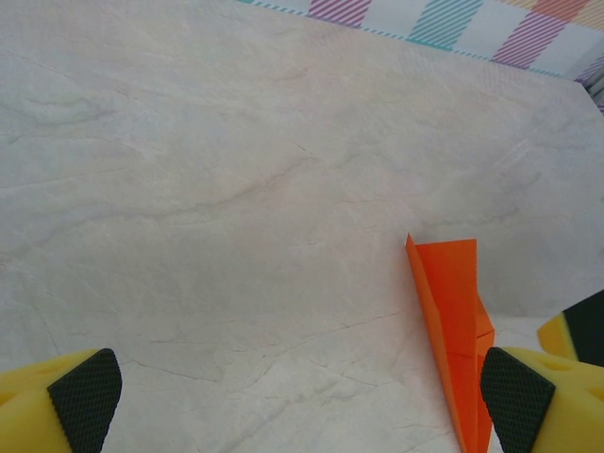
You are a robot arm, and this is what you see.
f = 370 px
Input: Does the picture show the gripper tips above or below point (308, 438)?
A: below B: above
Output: B
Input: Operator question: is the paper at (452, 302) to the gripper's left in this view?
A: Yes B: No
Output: B
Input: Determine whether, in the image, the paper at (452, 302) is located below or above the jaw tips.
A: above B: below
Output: A
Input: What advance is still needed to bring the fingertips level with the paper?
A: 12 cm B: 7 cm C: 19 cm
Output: C
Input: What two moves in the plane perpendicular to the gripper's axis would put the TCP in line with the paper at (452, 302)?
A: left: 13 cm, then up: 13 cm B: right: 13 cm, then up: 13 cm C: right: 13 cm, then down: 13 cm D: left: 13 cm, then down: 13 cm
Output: C
